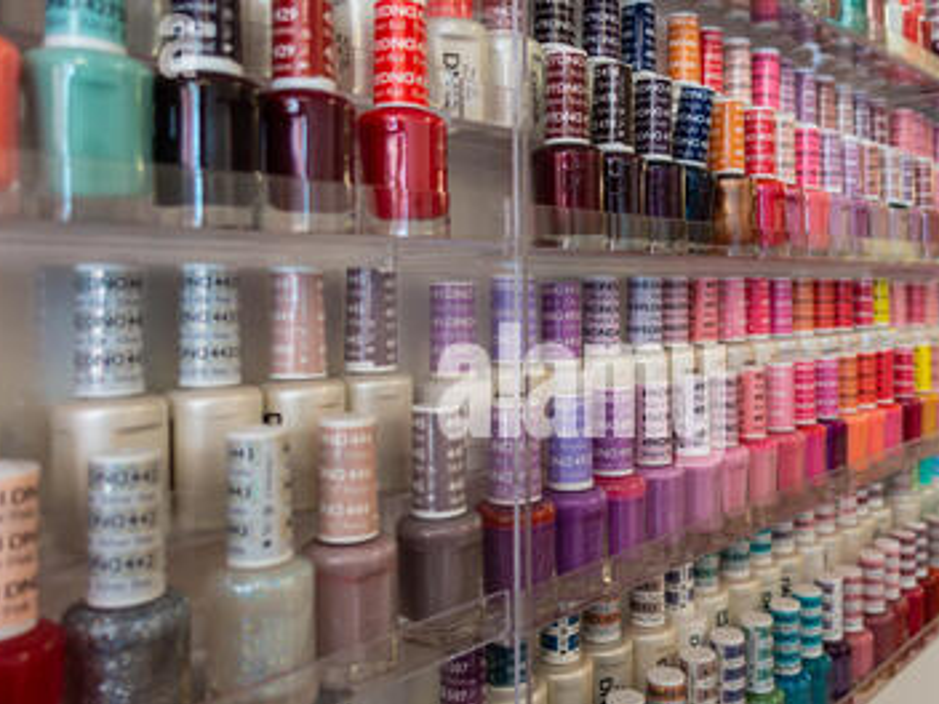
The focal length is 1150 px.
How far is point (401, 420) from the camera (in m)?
0.349
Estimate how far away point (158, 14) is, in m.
0.289
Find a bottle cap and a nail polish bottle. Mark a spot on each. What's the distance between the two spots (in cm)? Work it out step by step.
Bottle cap: at (126, 529), depth ≈ 26.7 cm
Nail polish bottle: at (124, 630), depth ≈ 26.2 cm
Offset in the image plane ≈ 2.3 cm
Depth offset = 26.7 − 26.2 = 0.5 cm
Straight-line distance = √(offset in the image plane² + depth offset²) = √(2.3² + 0.5²) = 2.4 cm
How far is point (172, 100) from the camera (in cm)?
27.8
